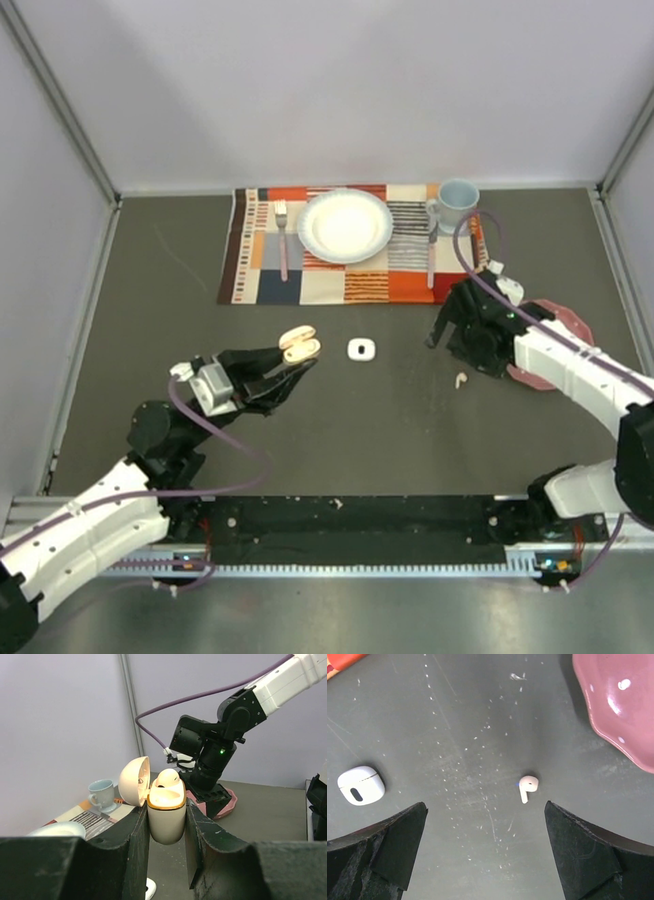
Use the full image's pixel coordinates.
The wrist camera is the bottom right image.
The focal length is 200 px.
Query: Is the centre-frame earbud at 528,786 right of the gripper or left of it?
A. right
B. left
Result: A
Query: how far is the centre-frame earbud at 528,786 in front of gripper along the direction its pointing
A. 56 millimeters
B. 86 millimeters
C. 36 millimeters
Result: C
